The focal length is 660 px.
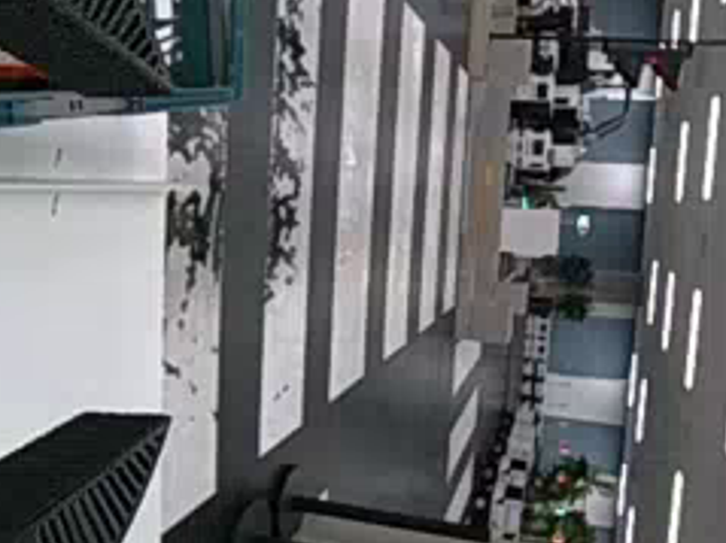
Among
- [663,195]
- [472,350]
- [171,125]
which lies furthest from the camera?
[663,195]

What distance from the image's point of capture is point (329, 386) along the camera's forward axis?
3.332 meters

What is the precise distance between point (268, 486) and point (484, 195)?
4.988 meters

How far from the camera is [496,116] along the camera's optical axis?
7.311m

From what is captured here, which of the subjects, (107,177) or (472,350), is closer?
(107,177)

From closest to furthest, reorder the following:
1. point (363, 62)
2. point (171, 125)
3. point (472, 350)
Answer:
point (171, 125)
point (363, 62)
point (472, 350)

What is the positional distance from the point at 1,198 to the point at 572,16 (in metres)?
9.101

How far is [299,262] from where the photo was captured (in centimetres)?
281.7

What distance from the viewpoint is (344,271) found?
3.376 metres

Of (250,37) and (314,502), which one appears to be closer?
(250,37)

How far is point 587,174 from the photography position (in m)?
14.743

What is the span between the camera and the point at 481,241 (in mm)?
7093

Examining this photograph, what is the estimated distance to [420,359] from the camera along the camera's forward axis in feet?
17.266

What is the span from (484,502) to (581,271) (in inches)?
283.39

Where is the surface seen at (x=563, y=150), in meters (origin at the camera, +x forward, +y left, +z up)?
(9.465, -2.947, 1.788)

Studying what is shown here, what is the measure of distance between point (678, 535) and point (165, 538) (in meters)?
7.690

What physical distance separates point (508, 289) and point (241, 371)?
6.185m

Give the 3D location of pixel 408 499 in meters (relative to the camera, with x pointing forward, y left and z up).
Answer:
(5.293, -0.372, -1.820)

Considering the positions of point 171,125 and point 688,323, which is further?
point 688,323

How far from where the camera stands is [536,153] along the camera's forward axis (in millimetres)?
9007

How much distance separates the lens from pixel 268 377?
8.666 ft

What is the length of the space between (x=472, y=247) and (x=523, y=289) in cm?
199.2

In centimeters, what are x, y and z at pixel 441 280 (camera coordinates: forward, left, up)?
(579.6, -70.4, -7.7)
